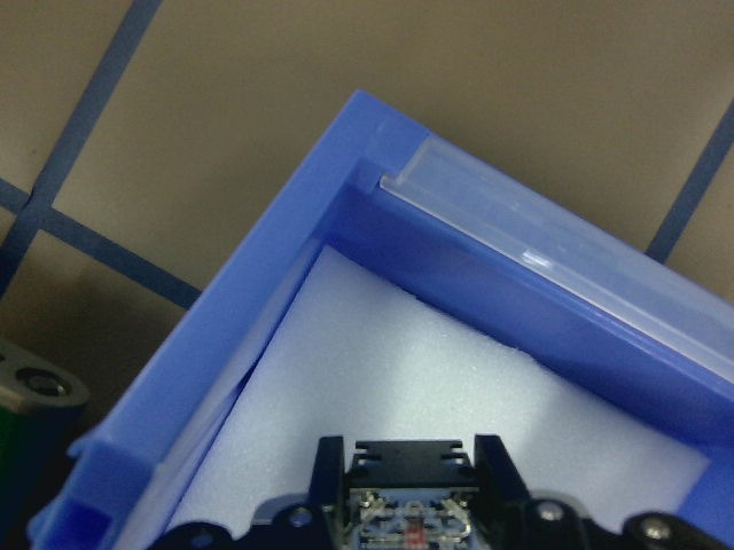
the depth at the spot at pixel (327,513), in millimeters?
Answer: 115
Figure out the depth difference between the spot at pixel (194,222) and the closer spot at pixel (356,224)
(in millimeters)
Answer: 32
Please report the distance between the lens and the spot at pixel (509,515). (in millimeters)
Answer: 118
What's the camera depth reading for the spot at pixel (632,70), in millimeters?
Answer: 227
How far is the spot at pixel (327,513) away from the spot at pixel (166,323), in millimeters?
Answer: 132
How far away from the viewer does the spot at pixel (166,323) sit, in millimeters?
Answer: 220
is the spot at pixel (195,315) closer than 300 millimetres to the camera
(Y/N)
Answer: Y
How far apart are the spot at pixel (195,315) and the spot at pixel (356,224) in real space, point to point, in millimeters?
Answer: 84
